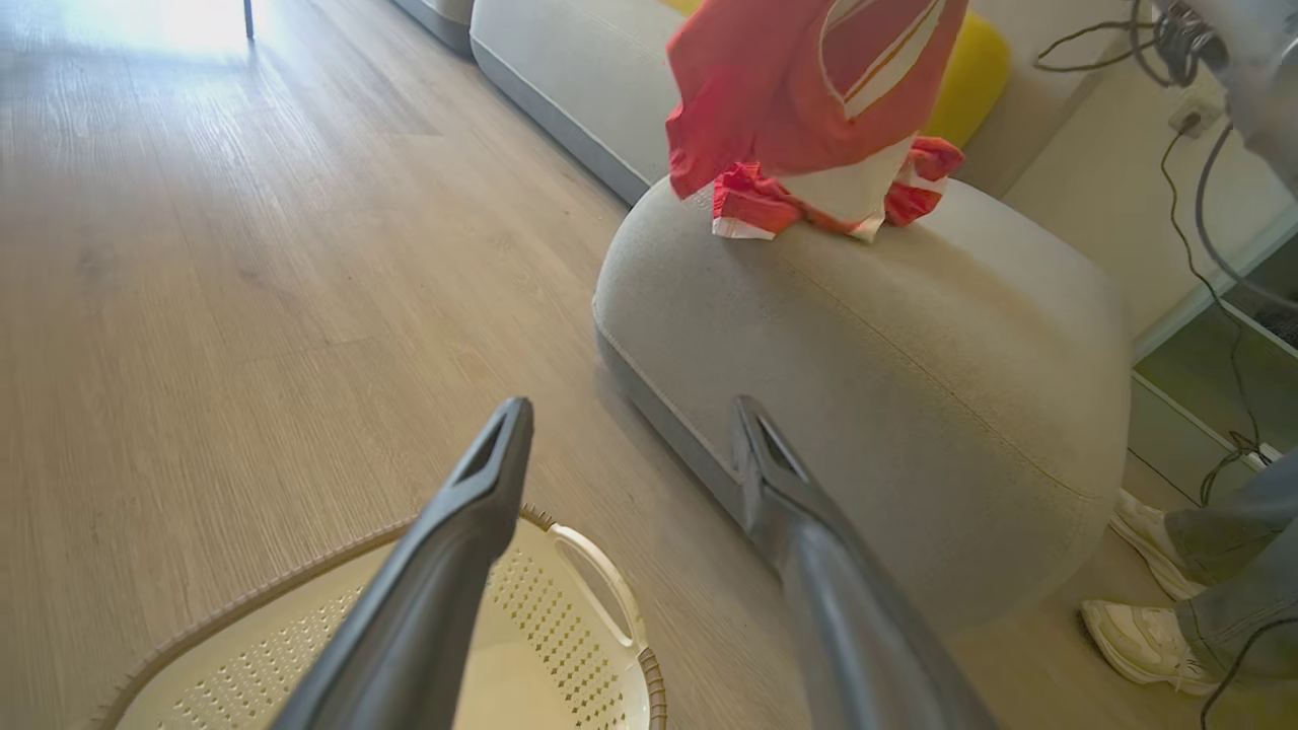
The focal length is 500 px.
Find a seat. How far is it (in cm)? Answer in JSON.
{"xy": [912, 356], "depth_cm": 42.3}
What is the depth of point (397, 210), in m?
0.88
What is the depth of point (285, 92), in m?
1.03
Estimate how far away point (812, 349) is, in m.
0.47
